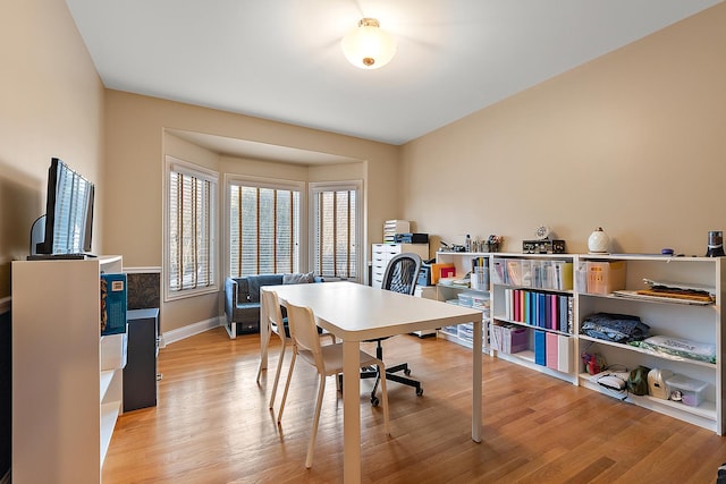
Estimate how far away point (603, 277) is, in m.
2.572
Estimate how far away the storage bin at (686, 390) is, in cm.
221.5
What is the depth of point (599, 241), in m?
2.674
